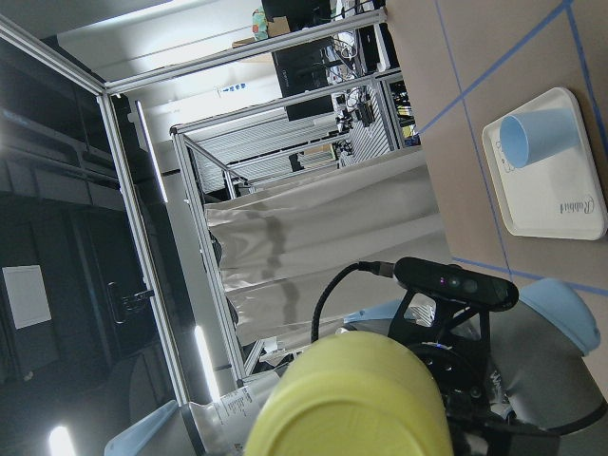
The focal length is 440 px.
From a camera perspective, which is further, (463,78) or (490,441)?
(463,78)

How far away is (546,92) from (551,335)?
42.9cm

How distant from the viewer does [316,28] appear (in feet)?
4.416

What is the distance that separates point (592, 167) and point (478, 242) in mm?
531

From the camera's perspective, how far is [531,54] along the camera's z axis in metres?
0.668

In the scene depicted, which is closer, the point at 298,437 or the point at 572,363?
the point at 298,437

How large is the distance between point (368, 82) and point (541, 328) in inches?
70.01

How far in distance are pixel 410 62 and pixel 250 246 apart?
1063 millimetres

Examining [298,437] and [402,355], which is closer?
[298,437]

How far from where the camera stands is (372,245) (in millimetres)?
1920

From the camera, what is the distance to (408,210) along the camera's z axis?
1936 millimetres

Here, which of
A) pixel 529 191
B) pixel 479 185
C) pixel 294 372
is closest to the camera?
pixel 294 372

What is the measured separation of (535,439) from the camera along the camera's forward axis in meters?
0.246

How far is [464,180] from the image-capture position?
1089mm

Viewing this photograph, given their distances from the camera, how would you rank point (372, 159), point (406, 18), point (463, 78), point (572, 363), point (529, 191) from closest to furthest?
point (572, 363) → point (529, 191) → point (463, 78) → point (406, 18) → point (372, 159)

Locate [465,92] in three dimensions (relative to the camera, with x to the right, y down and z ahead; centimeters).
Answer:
(34.3, -28.8, 94.4)

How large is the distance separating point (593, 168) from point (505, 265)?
423mm

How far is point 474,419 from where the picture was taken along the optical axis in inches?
9.85

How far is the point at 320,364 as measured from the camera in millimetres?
192

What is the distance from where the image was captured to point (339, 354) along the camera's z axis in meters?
0.201

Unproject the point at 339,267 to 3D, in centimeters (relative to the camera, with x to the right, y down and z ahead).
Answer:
(15.2, 18.0, 193.8)

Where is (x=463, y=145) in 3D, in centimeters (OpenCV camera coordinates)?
(37.2, -19.0, 103.5)

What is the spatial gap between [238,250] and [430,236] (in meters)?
0.843
